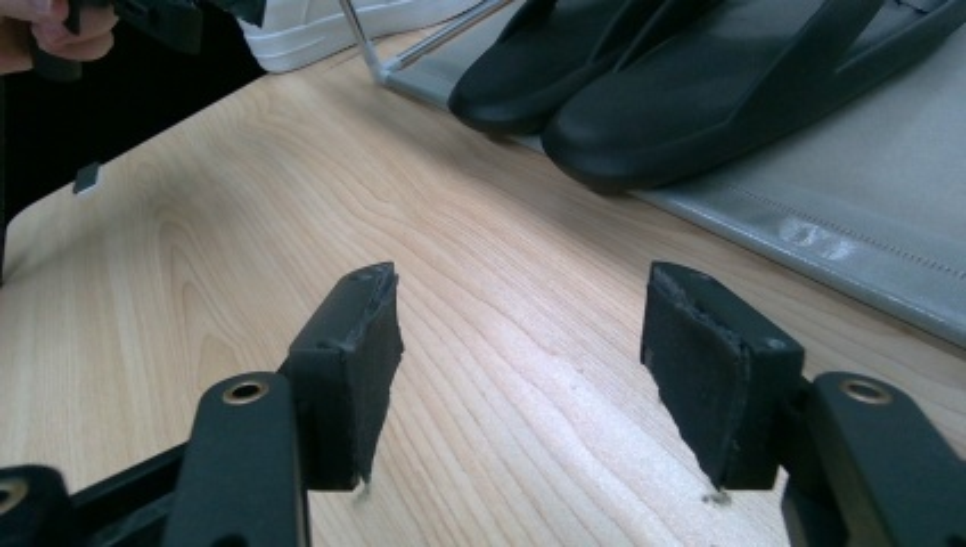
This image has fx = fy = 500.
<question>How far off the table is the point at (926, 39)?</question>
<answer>1.7 centimetres</answer>
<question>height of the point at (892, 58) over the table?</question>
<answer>2.0 centimetres</answer>
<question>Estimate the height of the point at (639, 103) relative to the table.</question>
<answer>3.7 centimetres</answer>
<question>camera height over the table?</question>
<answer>18.2 centimetres</answer>
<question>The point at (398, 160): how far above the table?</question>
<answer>0.0 centimetres</answer>
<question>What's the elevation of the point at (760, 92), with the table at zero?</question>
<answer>4.1 centimetres</answer>
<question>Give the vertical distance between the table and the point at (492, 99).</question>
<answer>3.6 centimetres</answer>
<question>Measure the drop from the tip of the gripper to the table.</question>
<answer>9.5 centimetres</answer>
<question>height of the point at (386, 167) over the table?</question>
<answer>0.0 centimetres</answer>
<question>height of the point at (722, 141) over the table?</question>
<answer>2.9 centimetres</answer>
